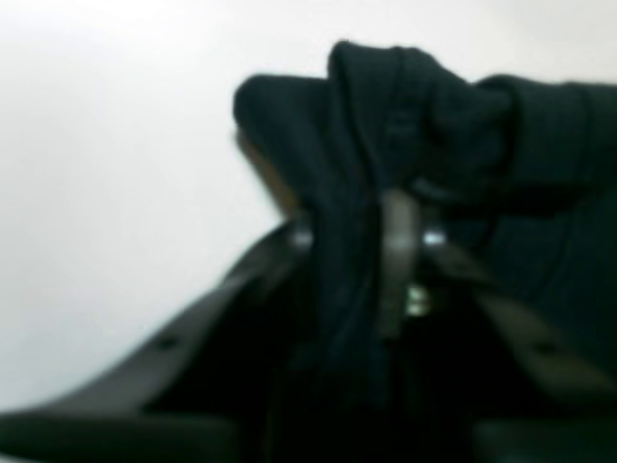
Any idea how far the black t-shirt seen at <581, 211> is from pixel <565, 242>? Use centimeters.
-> 1.6 cm
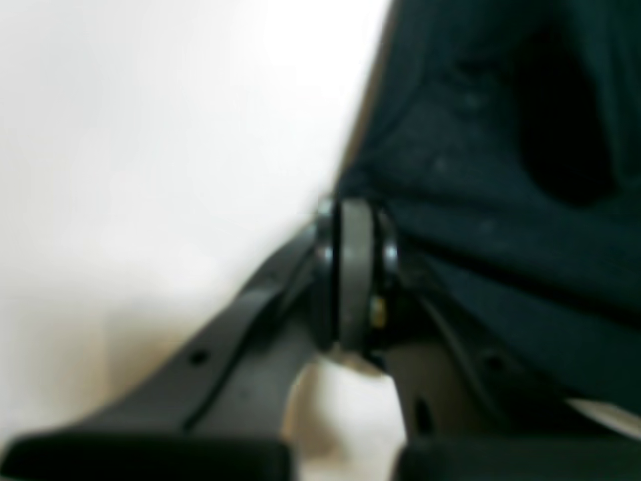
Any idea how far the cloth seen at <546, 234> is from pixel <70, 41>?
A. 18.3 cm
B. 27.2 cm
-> A
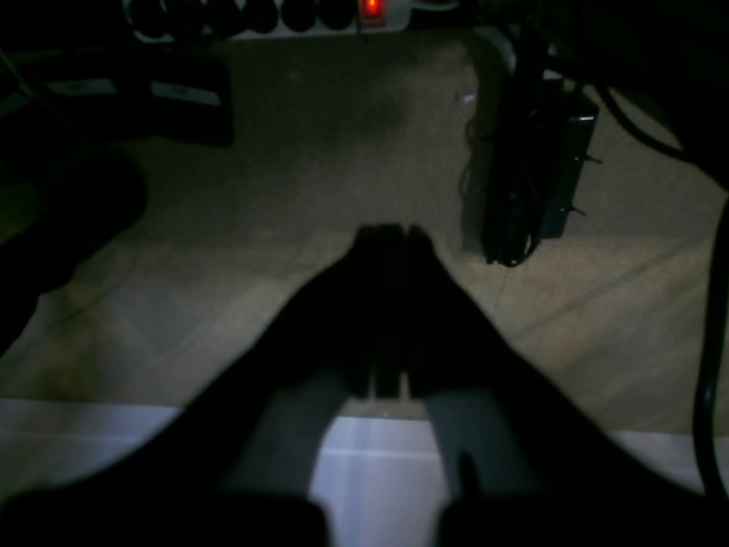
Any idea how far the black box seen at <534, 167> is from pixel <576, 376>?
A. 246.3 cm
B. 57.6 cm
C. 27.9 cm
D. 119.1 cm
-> B
